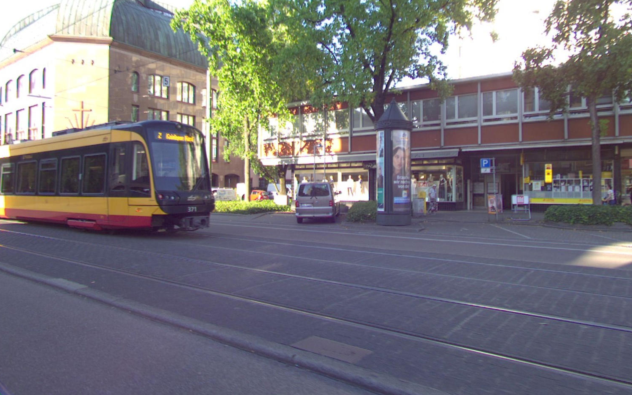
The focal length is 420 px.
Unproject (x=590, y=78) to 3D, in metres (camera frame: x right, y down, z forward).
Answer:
(12.28, -5.19, 18.35)

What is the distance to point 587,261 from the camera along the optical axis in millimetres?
9008

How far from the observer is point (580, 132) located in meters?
21.8

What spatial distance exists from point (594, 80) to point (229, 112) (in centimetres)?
2309

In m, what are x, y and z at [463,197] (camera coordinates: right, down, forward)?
(11.03, -0.01, 31.27)

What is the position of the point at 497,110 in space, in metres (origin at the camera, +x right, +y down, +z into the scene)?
(10.65, -4.94, 24.30)

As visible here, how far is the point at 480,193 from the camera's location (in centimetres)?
3038

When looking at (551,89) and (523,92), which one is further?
(523,92)

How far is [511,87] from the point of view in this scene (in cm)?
2363

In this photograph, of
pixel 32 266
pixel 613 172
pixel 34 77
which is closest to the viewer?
pixel 32 266

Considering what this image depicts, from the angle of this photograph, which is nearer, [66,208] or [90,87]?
[66,208]

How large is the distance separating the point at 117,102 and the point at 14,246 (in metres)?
36.7

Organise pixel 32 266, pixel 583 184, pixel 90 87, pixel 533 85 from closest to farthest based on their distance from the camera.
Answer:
pixel 32 266, pixel 533 85, pixel 583 184, pixel 90 87

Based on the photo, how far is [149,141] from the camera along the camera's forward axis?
11.7 metres

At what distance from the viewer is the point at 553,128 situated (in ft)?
73.8

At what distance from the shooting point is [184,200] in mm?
11196

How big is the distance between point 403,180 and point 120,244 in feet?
36.3

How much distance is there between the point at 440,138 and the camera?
85.8ft

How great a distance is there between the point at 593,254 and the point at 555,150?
16.2 metres

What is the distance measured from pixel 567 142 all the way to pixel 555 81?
4510mm

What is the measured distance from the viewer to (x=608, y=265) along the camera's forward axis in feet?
28.1

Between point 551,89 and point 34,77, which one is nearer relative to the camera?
point 551,89

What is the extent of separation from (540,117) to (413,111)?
815 cm
